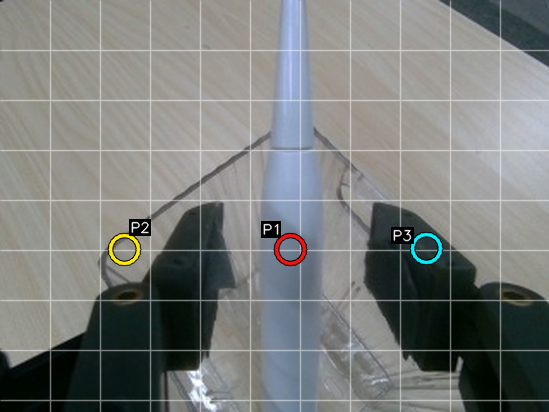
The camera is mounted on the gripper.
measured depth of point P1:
111 mm
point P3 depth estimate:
79 mm
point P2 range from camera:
127 mm
